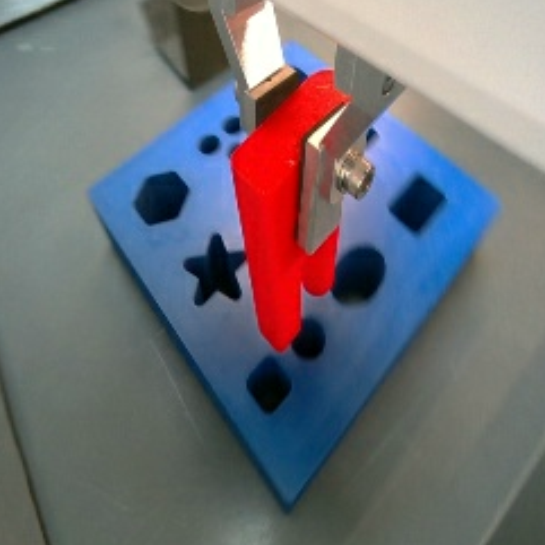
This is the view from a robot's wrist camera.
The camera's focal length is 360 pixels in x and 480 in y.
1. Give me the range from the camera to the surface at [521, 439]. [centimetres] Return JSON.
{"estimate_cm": 24.4}
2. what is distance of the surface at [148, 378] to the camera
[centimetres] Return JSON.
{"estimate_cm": 26.2}
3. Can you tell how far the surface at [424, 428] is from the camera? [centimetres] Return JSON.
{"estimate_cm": 24.7}
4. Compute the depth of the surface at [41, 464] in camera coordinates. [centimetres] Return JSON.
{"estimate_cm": 23.7}
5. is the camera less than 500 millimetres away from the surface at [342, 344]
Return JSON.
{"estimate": true}
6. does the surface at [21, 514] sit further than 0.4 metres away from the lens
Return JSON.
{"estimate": false}
